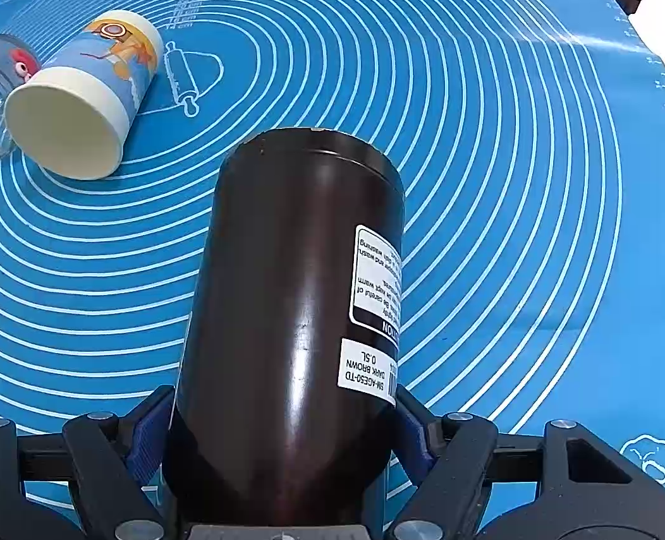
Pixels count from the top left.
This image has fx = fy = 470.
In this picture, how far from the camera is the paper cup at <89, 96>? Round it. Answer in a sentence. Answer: Measured from the camera, the paper cup at <89, 96> is 19 centimeters away.
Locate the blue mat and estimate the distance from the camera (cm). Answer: <506, 127>, 23 centimeters
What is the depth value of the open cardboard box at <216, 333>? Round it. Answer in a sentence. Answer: I don't see the open cardboard box anywhere in the frame.
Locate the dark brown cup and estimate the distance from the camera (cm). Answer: <294, 323>, 11 centimeters
